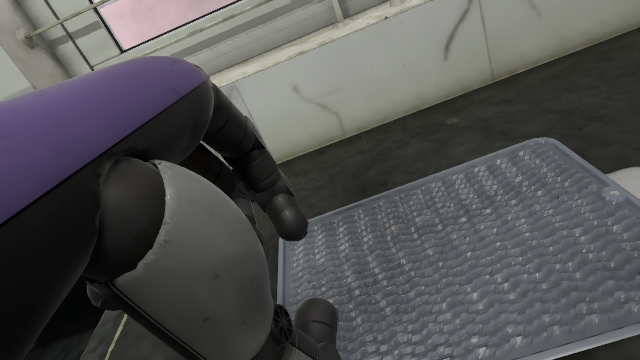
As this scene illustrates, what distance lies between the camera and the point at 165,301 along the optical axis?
12.8cm

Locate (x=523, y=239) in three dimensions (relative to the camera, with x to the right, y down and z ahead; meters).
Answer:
(0.213, 0.062, 0.428)

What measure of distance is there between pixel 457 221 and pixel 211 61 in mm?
590

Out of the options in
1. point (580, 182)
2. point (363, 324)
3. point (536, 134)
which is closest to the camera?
point (363, 324)

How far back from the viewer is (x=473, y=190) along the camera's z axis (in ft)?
1.71

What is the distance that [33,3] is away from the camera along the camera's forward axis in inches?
29.92

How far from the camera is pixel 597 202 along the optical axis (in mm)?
433

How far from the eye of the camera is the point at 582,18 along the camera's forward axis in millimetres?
708

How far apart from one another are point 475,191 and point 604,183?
0.444ft

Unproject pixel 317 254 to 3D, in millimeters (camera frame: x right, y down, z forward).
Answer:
(-3, 97, 530)

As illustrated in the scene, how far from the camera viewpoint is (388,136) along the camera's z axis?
735 millimetres

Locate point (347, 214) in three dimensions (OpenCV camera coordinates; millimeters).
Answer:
(39, 49, 578)

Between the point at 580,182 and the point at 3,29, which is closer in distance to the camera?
the point at 580,182

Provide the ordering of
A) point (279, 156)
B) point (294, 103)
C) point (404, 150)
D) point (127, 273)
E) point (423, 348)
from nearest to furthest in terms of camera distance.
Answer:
point (127, 273), point (423, 348), point (404, 150), point (294, 103), point (279, 156)

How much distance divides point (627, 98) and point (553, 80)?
5.18 inches

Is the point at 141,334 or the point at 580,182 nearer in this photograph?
the point at 580,182

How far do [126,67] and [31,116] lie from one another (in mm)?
57

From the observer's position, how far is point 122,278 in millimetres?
121

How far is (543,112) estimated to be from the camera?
613 mm

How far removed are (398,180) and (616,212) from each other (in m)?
0.27

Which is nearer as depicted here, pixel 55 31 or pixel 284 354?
pixel 284 354

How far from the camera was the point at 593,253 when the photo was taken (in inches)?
15.05

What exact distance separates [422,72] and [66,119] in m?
0.70
